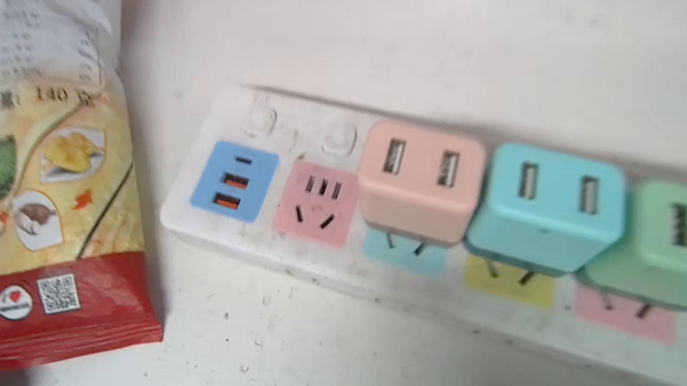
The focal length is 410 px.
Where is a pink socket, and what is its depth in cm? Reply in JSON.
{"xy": [316, 203], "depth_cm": 18.6}
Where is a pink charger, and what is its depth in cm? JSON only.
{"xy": [422, 185], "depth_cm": 13.5}
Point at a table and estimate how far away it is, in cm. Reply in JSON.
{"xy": [396, 11], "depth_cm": 26.7}
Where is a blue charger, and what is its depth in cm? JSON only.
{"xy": [547, 209], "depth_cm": 12.8}
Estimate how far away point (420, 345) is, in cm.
18.6
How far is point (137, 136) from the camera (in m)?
0.249
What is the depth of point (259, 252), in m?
0.181
